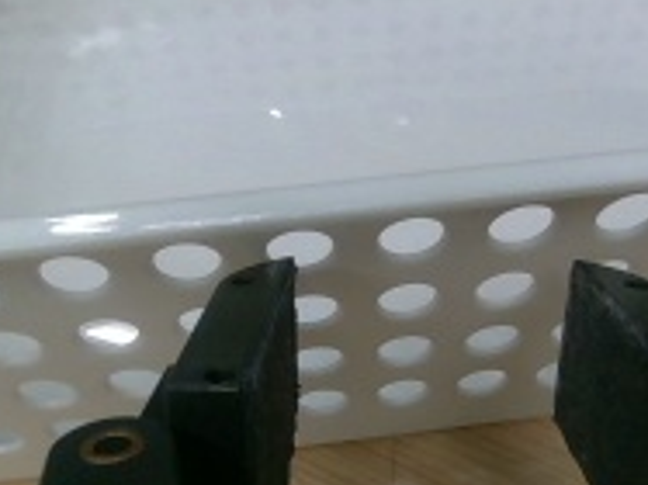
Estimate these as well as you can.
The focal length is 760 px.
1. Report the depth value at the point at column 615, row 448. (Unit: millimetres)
82 mm
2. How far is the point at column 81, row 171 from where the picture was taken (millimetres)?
226 mm
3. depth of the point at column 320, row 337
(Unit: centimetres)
12.4 cm
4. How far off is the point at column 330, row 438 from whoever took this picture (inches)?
6.1 in
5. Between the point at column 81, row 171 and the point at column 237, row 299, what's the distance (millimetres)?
151 mm
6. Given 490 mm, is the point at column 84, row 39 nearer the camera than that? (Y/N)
Y
